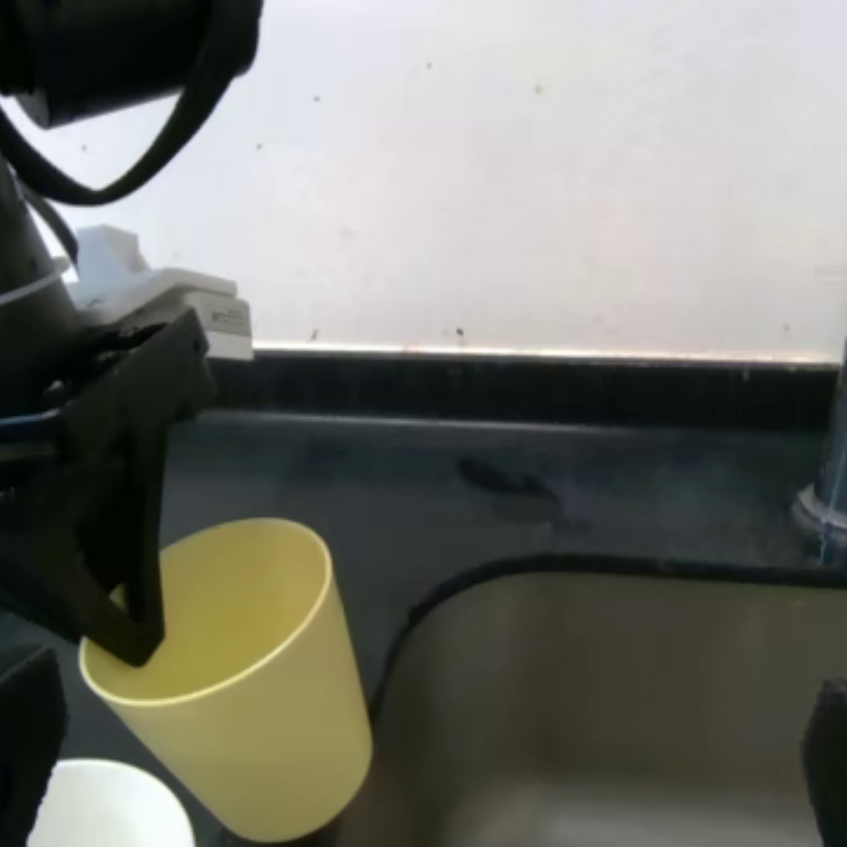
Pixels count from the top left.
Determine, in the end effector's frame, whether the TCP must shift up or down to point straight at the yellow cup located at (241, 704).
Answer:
It's down.
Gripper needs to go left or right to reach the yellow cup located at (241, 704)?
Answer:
My answer: left.
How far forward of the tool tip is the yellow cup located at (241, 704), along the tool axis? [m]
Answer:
That'd be 0.082 m.
